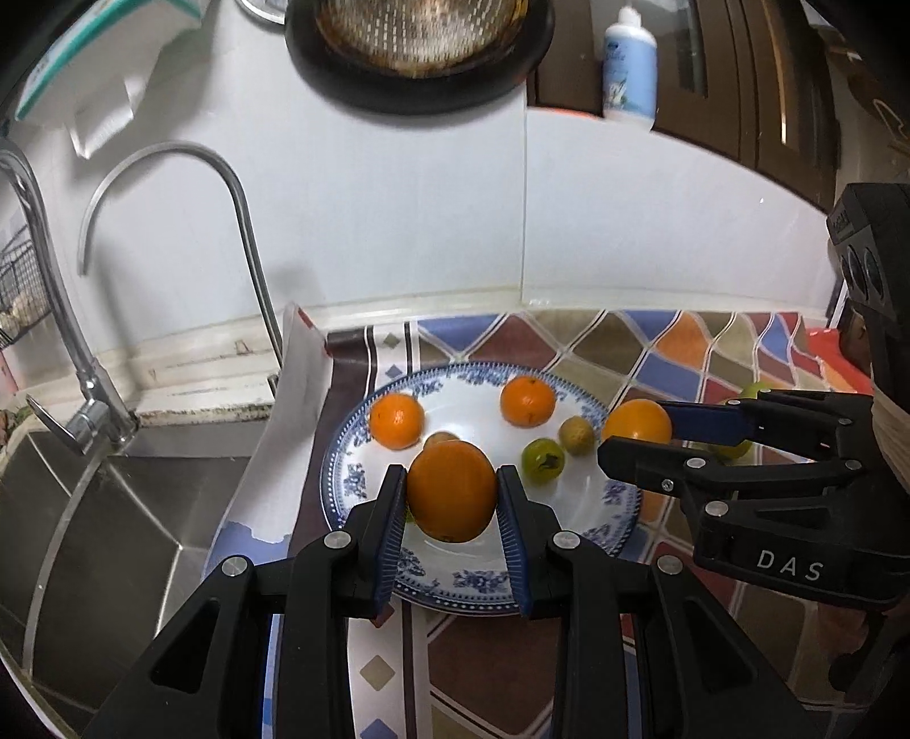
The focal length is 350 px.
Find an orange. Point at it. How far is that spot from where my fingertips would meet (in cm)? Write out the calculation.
Where the fingertips would meet: at (450, 477), depth ≈ 13.1 cm
Orange: at (450, 478), depth ≈ 10.2 cm
Ahead = object depth - fingertip depth = 10.2 - 13.1 = -2.9 cm
Right of the fingertips ≈ 0.0 cm
Down from the fingertips ≈ -0.7 cm
Straight-line distance = √(ahead² + right² + down²) = √((-2.9)² + 0.0² + (-0.7)²) = 3.0 cm
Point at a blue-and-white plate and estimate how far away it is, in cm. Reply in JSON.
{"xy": [456, 578], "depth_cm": 16.5}
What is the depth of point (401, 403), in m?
0.242
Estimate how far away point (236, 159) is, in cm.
22.8
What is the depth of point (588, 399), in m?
0.274
